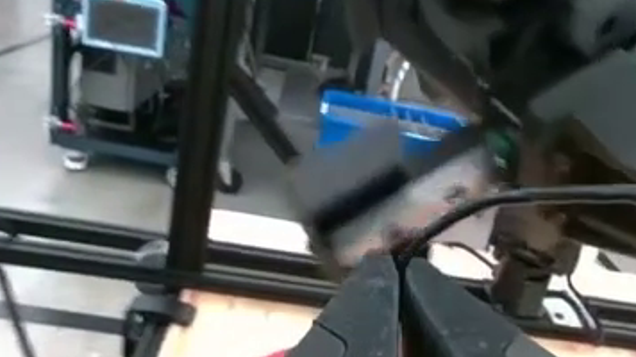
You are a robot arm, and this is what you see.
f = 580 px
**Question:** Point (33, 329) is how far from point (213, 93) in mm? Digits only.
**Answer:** 1337

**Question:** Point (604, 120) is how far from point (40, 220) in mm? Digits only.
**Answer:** 611

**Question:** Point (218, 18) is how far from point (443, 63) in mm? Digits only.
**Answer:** 346

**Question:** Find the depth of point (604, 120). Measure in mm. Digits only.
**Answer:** 129

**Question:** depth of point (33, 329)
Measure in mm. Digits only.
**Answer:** 1566

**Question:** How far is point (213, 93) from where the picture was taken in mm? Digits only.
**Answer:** 509

